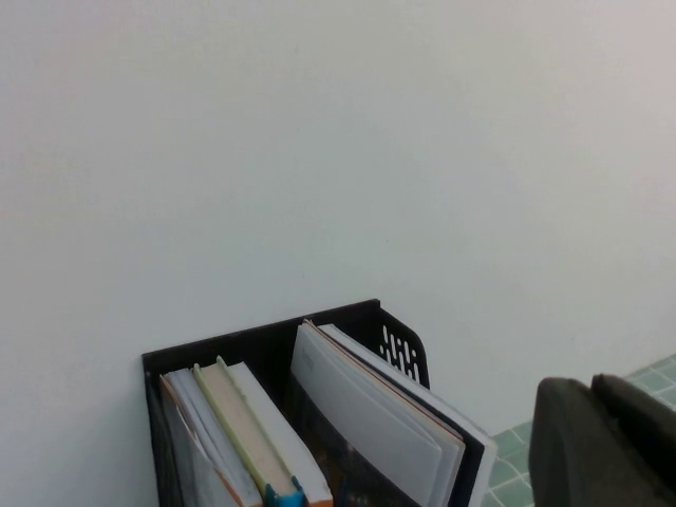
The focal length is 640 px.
quick check: pixel (245, 223) or pixel (611, 489) closer to cam? Reply in plain English.
Pixel (611, 489) is closest.
how much behind pixel (317, 248) is pixel (558, 190)
Reply in plain English.
It's 14.0 centimetres deeper.
How far into the scene is pixel (344, 470), counting from the camera? Reply in plain English.
Roughly 52.3 centimetres.
I want to know how far pixel (133, 22) is from the camera. Reply in plain English.
About 45.5 centimetres from the camera.
Tell me the distance from the camera to pixel (289, 404). Reply in plain English.
I'd say 59.0 centimetres.
Calculate the distance from pixel (133, 22) to pixel (611, 489). Reply in plain English.
My estimate is 46.0 centimetres.
